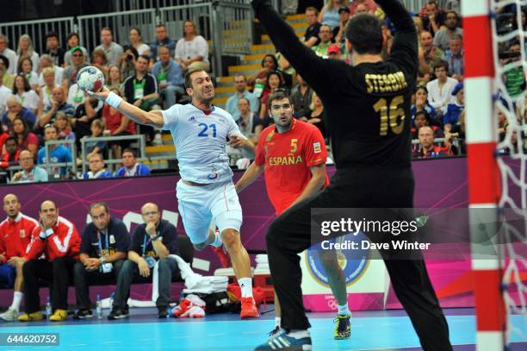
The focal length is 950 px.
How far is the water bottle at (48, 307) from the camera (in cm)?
1543.8
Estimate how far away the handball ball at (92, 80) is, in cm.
957.0
